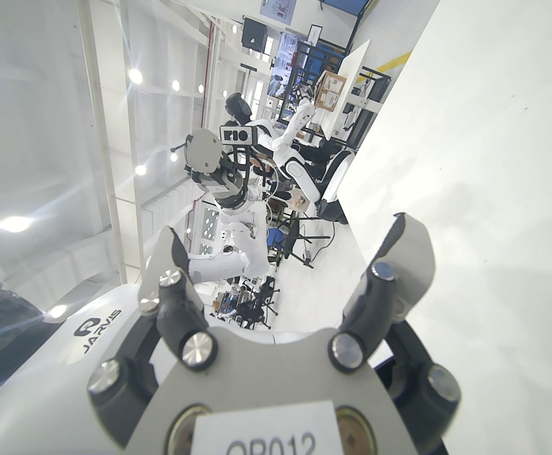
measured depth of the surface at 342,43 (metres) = 4.115
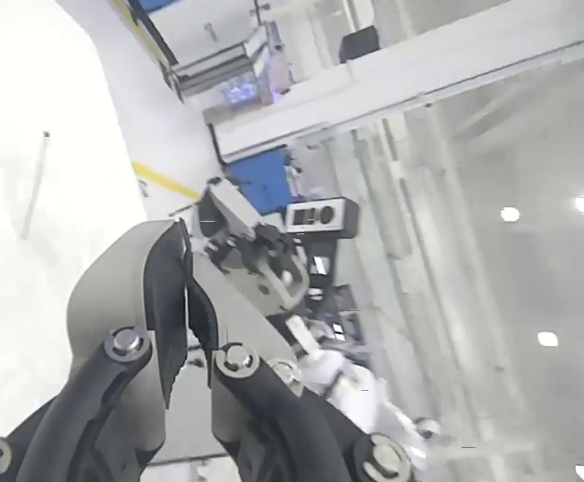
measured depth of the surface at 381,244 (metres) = 5.021
